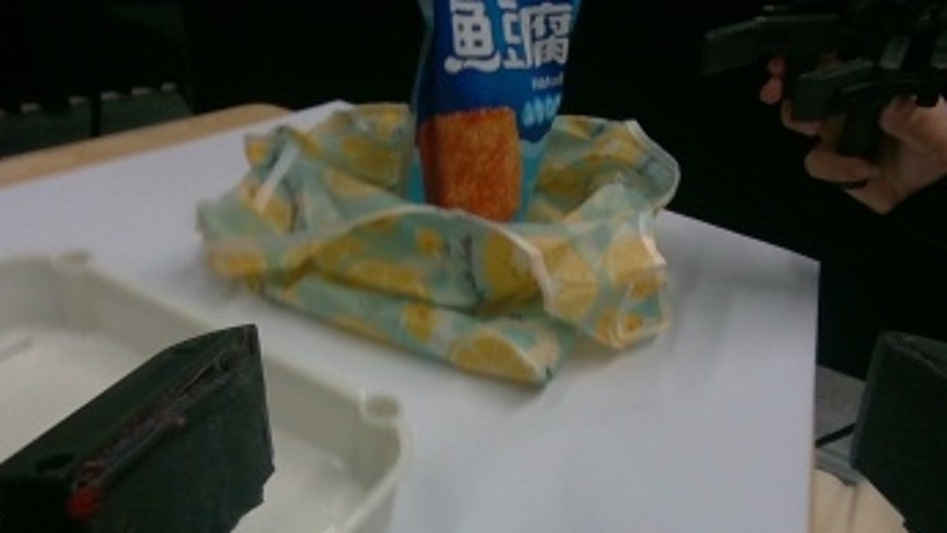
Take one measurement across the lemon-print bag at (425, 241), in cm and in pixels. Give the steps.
Physical size: about 23.5 cm
Opposite edges: (197, 227), (660, 256)
Size in the image = sqrt((660 - 197)^2 + (256 - 227)^2) = 464 px
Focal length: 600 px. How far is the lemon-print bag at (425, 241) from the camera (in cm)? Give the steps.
Depth = focal length * physical size / size in the image = 600 * 23.5 / 464 = 30.4 cm
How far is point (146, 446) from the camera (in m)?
0.062
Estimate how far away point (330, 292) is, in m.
0.304
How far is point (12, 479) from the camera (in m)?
0.054
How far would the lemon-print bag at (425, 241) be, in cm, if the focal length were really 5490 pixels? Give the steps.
Depth = focal length * physical size / size in the image = 5490 * 23.5 / 464 = 278.0 cm
